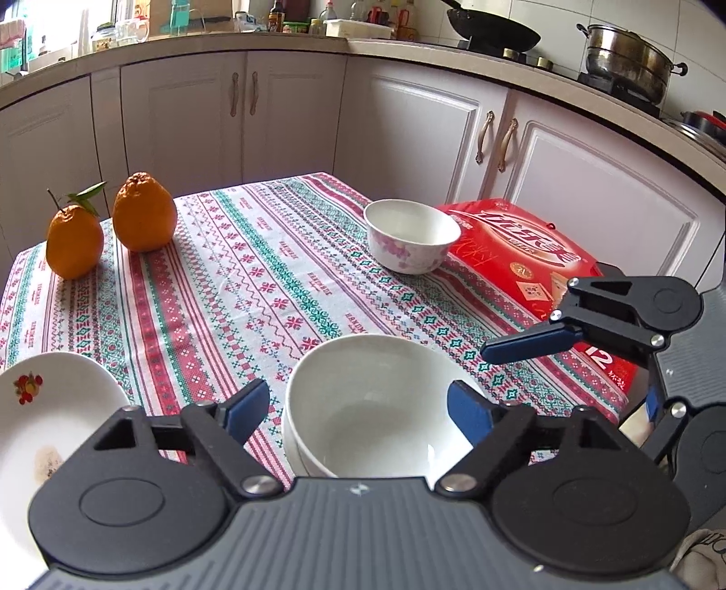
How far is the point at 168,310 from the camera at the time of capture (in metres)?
0.281

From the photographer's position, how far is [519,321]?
0.339 metres

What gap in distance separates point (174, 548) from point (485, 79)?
0.910 m

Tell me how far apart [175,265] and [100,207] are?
73.8 cm

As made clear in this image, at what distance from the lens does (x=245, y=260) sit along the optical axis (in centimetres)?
35.5

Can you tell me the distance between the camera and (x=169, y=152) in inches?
31.89

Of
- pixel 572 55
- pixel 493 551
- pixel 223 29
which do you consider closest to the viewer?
pixel 493 551

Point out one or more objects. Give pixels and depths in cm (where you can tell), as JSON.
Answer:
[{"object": "table", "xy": [254, 282], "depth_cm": 33.0}, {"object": "wide white bowl", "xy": [372, 400]}, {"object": "red carton", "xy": [536, 258], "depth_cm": 48.4}, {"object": "small floral bowl", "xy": [410, 236]}]

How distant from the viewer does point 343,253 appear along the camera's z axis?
38.9 cm

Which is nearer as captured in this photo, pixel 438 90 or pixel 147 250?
pixel 147 250

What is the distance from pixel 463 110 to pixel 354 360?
31.94 inches

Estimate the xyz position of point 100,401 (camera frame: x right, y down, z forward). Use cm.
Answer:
(-17.8, 6.6, 17.4)

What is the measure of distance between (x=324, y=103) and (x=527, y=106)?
0.710 m

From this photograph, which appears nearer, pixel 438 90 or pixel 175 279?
pixel 175 279

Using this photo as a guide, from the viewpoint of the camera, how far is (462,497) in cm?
5.4

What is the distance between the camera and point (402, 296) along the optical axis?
342 millimetres

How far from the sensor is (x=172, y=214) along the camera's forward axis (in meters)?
0.337

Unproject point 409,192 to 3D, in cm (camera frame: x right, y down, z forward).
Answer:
(15.5, -34.8, 100.1)
